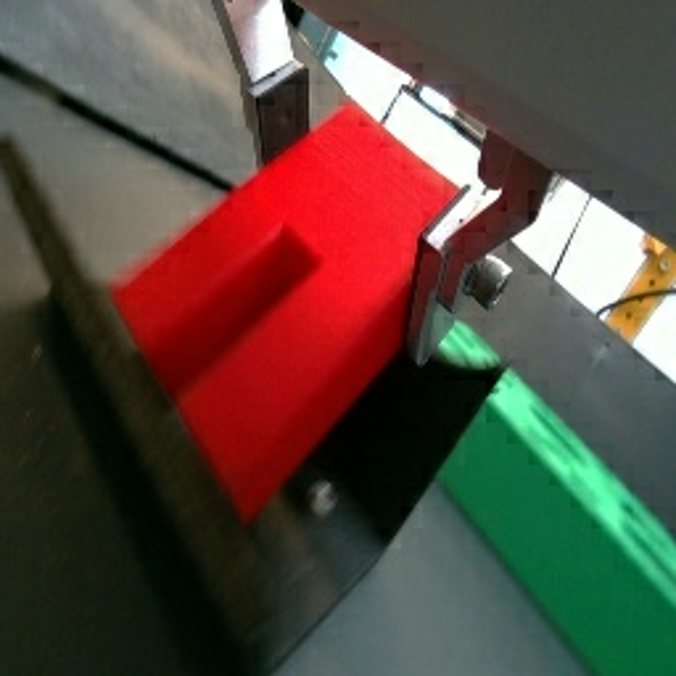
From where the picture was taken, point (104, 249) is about 7.2 inches away.
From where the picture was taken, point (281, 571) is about 4.5 inches away.
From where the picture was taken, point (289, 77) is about 5.6 inches away.
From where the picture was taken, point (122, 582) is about 3.7 inches away.
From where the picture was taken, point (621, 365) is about 19.1 inches away.
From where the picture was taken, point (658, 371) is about 18.5 inches away.
